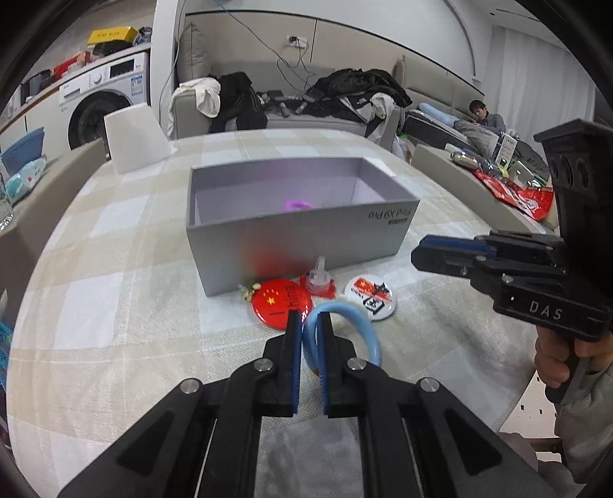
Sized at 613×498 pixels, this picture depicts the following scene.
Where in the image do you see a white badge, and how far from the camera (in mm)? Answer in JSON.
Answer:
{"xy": [369, 297], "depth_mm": 176}

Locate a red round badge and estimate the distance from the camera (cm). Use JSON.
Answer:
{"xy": [281, 304], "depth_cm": 16.2}

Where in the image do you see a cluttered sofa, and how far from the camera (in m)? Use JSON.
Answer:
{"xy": [306, 100], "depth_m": 1.125}

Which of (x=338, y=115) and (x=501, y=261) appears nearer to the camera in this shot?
(x=501, y=261)

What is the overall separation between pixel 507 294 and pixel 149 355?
213mm

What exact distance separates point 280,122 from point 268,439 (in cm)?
125.6

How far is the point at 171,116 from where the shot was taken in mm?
859

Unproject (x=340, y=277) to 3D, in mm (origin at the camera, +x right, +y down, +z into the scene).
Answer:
(28, 13, 195)

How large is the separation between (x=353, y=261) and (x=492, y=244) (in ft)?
0.391

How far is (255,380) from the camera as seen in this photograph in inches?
2.78

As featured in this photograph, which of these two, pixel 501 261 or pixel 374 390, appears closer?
pixel 374 390

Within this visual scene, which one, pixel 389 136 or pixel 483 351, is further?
pixel 389 136

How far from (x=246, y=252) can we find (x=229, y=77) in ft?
4.634

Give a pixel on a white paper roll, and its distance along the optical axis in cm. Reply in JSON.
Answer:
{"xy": [132, 136], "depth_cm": 28.5}

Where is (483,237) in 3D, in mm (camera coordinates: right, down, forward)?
(134, -18, 142)

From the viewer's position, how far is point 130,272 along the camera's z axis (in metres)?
0.168

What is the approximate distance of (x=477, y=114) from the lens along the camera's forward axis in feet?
5.695

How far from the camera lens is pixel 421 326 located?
0.547ft

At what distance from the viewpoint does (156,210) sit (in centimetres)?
23.8

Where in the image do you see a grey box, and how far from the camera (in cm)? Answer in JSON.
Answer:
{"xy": [299, 245], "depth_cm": 16.5}

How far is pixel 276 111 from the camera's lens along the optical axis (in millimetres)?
1116

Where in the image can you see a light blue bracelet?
[360, 326]

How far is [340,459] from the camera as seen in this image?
95 millimetres
